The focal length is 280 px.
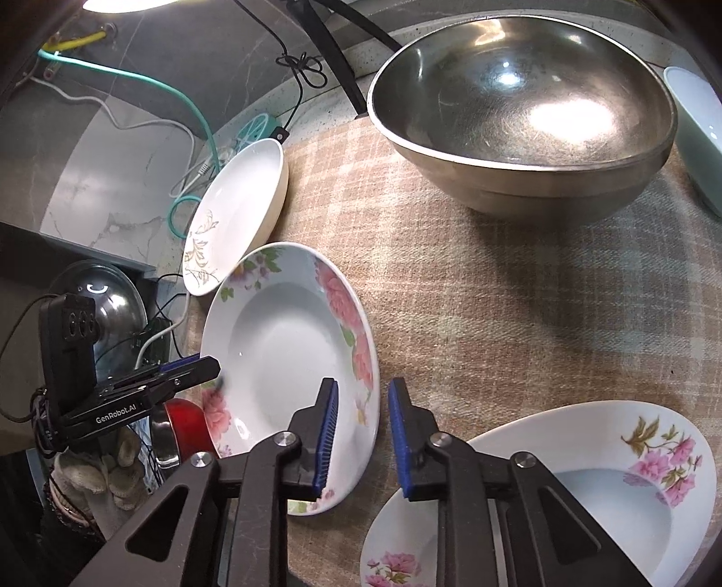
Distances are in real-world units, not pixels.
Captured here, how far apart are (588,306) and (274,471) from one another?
0.471 ft

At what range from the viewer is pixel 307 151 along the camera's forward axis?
0.236 meters

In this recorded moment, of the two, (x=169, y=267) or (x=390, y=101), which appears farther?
(x=169, y=267)

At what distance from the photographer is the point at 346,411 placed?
15.2 cm

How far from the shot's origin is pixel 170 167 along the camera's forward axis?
0.402m

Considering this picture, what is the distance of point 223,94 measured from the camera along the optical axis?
0.319 m

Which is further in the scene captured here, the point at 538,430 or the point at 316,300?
the point at 316,300

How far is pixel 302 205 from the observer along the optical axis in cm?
22.1

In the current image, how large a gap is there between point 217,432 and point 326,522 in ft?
0.373

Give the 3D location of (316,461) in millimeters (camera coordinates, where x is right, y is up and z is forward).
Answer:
(-13, -44, 74)

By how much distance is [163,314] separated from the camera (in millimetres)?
445

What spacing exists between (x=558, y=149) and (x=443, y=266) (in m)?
0.109

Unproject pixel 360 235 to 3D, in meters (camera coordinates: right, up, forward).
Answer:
(-0.001, 0.051, 0.180)

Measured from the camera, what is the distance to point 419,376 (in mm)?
144

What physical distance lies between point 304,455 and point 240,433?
0.500 ft

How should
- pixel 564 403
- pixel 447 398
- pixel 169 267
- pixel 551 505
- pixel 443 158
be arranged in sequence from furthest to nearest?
1. pixel 169 267
2. pixel 447 398
3. pixel 564 403
4. pixel 443 158
5. pixel 551 505

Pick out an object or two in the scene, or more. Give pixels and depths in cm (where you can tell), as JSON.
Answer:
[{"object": "large steel bowl", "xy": [519, 109], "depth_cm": 11.7}, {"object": "red-and-steel bowl", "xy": [181, 425], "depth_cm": 19.7}, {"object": "pale blue bowl", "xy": [695, 127]}, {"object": "steel lid", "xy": [104, 298]}]

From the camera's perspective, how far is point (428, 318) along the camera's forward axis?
0.476 feet
